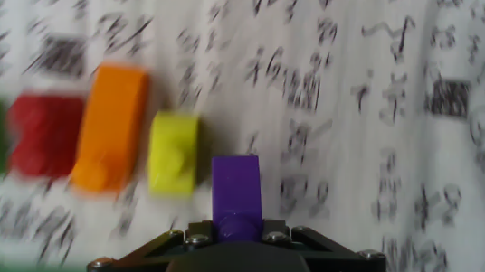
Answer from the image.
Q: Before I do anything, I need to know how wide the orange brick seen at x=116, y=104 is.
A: About 1.5 inches across.
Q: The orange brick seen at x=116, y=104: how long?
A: I'd put the orange brick seen at x=116, y=104 at 3.5 inches.
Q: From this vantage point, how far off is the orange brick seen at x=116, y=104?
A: That's 11.1 inches.
